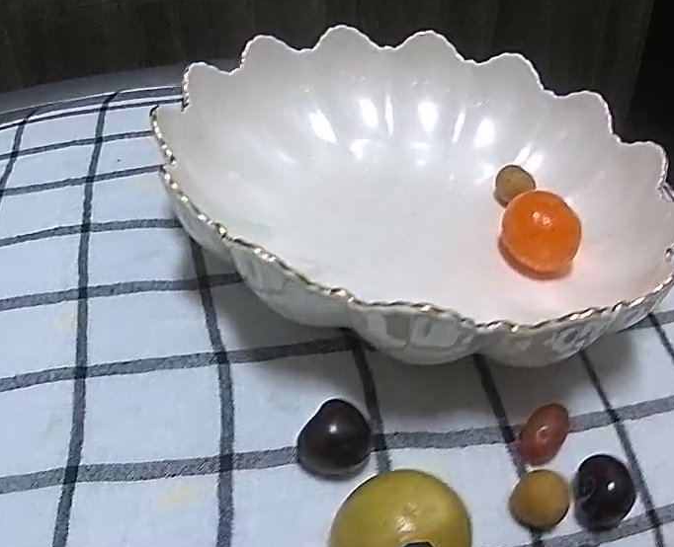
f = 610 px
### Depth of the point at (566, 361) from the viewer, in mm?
Approx. 286 millimetres.

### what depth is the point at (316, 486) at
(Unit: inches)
Approx. 9 inches.

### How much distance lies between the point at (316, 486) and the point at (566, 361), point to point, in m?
Approx. 0.14 metres.

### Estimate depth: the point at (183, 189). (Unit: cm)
Approx. 27 centimetres.

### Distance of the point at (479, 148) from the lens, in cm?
Approx. 40 centimetres.

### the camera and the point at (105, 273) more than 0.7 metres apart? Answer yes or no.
No.

